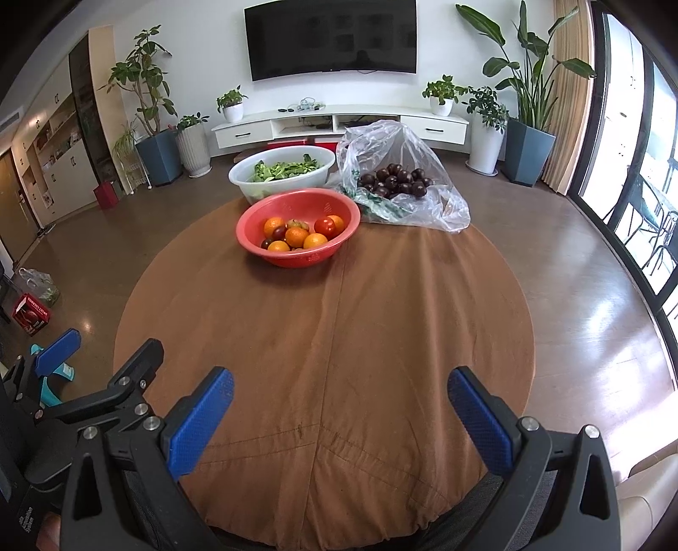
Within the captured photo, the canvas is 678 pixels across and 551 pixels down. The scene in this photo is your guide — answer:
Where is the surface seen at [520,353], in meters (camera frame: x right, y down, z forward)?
(0.236, 0.078, 0.276)

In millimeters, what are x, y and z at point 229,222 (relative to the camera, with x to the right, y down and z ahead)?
(-232, -151, 500)

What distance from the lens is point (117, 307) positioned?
100.0 cm

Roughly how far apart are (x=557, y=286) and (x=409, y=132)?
1110 millimetres

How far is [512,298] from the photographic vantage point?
338mm

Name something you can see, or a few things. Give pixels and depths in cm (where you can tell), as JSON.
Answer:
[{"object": "brown cloth", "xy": [339, 339], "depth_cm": 30.8}, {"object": "red bowl", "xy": [297, 254], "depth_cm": 32.8}, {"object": "red tomato", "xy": [325, 227], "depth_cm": 38.0}, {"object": "clear plastic bag", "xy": [424, 199]}]

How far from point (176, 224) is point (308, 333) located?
5.363 ft

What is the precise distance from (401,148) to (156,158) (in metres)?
2.425

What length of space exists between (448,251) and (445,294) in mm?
102

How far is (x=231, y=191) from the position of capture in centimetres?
165.5

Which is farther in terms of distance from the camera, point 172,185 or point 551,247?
point 172,185

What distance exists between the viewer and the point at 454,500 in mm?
170

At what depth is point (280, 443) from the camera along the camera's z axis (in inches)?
8.88

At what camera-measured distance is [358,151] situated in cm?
44.5

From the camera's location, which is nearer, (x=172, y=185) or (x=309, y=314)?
(x=309, y=314)

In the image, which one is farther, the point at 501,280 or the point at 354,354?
the point at 501,280

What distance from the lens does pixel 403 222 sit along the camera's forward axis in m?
0.421

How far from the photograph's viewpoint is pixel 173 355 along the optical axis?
29.5cm
